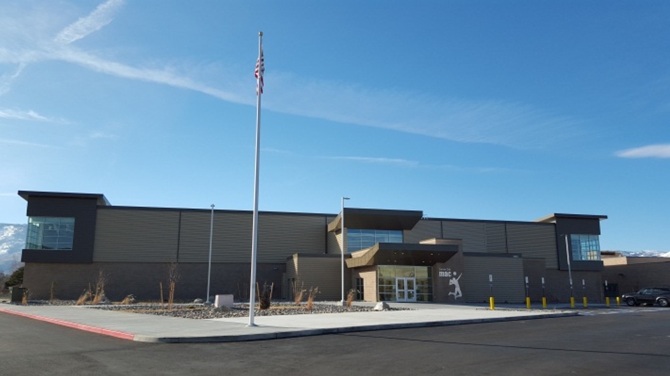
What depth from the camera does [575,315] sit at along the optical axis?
27.0 meters

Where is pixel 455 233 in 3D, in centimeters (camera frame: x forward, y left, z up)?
(5491, -1261, -481)

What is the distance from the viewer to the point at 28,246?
156 ft

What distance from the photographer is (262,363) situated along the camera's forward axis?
10680 millimetres

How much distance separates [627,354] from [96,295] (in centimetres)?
3807

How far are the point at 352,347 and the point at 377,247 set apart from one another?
27034 millimetres

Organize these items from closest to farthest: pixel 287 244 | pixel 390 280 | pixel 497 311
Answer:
pixel 497 311 < pixel 390 280 < pixel 287 244

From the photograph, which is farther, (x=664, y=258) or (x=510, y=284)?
(x=664, y=258)

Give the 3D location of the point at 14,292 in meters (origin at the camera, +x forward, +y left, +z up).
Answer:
(40.50, 24.80, -8.06)

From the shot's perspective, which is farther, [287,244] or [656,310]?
[287,244]

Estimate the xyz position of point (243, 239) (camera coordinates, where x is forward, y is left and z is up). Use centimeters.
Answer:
(5128, 896, -509)

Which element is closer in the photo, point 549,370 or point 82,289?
point 549,370

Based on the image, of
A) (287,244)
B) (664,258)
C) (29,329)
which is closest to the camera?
(29,329)

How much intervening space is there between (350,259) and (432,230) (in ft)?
37.1

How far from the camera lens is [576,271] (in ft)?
189

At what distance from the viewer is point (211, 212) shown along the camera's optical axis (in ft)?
163

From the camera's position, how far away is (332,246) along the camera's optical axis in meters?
51.7

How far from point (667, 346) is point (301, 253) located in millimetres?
35235

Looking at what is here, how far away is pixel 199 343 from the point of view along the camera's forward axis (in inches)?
560

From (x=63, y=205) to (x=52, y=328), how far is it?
108 feet

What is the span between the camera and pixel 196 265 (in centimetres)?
4972

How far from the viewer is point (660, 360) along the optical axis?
1100 cm

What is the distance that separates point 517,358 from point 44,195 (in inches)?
1871
